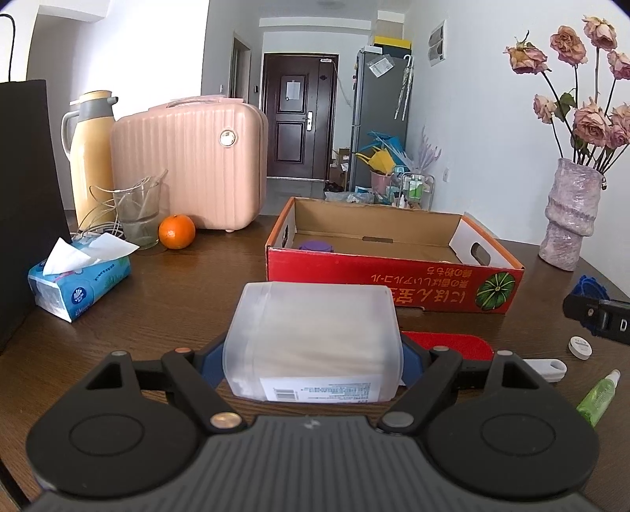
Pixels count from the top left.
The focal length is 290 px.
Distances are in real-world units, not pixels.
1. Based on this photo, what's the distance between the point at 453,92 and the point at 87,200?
around 2.01 m
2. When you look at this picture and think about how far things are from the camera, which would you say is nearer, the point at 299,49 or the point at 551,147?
the point at 551,147
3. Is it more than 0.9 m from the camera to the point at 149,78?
yes
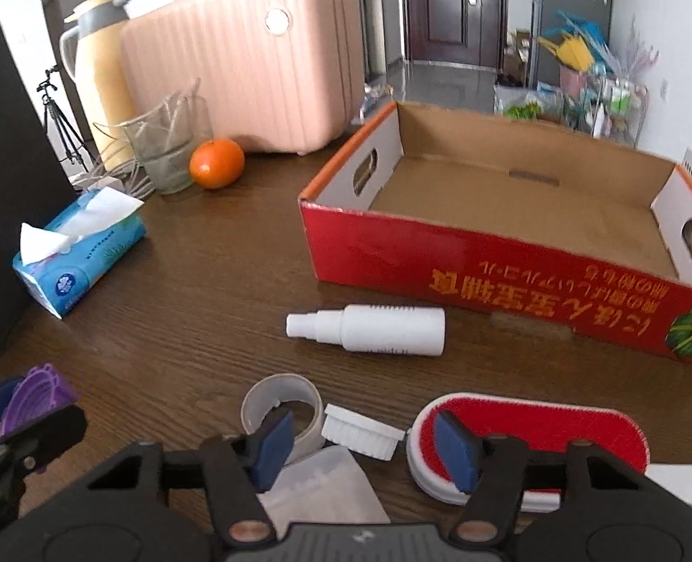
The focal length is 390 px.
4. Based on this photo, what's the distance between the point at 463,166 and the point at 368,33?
around 3.69 m
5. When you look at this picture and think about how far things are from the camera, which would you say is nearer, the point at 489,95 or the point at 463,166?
the point at 463,166
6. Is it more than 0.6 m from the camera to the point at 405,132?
no
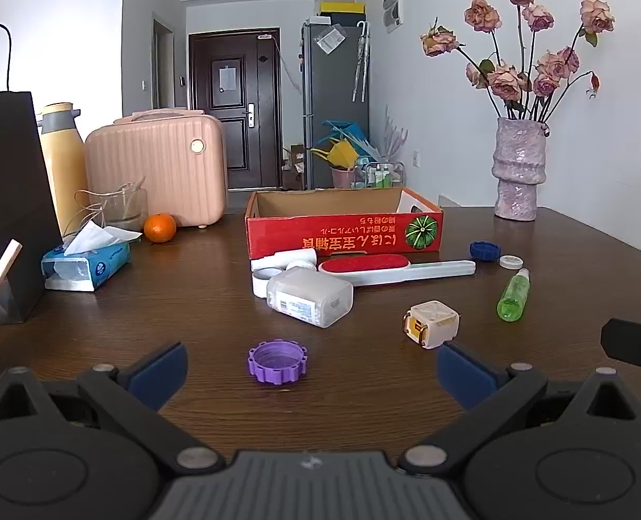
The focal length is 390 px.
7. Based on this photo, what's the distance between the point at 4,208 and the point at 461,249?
around 0.73 m
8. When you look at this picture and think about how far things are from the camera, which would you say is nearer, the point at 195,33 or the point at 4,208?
the point at 4,208
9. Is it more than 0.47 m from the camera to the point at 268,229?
yes
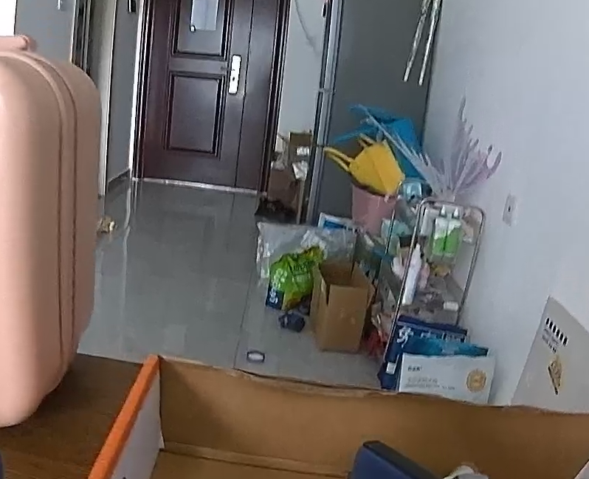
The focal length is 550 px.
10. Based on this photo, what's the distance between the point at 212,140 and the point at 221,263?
around 1.83 m
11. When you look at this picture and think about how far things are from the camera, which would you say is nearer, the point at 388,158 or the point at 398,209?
the point at 398,209
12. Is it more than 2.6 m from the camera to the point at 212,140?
yes
